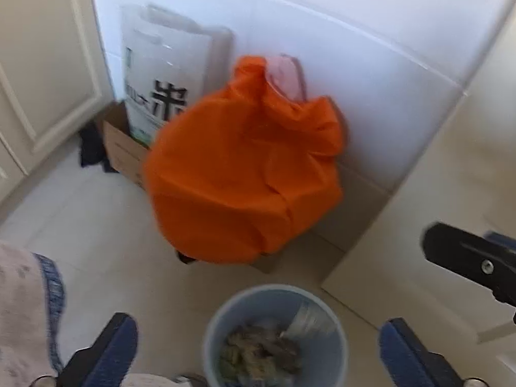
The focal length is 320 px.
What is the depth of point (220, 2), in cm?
48.6
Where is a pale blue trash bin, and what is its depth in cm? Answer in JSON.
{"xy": [330, 378], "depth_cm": 53.2}
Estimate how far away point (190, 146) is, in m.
0.503
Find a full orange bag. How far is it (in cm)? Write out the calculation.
Pixel: (246, 180)
Endpoints: (165, 239), (328, 96)
Size in pixels = sqrt((328 - 165)**2 + (239 - 96)**2) = 217 px
True size ~ 37.8 cm
Distance from the camera = focal length * true size / size in pixels = 320 * 37.8 / 217 = 55.7 cm
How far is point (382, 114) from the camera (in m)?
0.500
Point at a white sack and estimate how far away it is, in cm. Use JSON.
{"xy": [164, 73], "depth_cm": 55.9}
